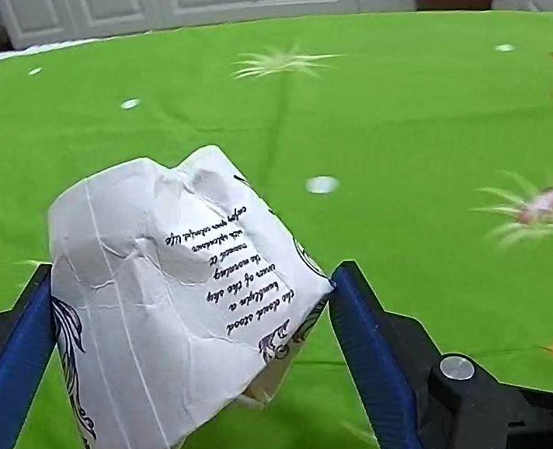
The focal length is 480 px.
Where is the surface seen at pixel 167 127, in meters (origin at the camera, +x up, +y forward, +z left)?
(0.060, 0.285, 0.067)

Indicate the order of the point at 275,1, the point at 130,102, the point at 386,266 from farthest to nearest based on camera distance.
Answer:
the point at 275,1, the point at 130,102, the point at 386,266

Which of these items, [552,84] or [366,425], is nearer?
[366,425]

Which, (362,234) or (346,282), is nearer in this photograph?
(346,282)

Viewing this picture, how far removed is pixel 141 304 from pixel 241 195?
1.58 inches

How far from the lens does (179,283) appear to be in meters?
0.102

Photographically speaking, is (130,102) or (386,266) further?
(130,102)

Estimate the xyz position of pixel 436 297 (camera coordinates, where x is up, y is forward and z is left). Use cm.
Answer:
(-3.0, 18.0, -6.3)

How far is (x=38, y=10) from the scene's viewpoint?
1.656 meters

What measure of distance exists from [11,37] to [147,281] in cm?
220.0

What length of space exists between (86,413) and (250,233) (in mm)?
58

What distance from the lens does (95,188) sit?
10.5 cm

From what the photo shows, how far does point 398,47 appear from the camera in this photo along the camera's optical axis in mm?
316

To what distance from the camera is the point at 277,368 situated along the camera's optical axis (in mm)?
119

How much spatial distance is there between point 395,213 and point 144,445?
0.504ft

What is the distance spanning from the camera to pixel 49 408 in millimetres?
162

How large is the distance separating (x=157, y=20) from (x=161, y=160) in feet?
5.269

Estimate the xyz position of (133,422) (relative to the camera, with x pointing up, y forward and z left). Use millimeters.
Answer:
(-44, 94, 29)

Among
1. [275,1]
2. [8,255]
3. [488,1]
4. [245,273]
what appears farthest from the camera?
[275,1]

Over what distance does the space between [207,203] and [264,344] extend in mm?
37

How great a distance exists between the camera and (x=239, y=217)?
0.385ft

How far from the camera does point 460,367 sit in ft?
0.262

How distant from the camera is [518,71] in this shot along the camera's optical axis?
0.914 feet
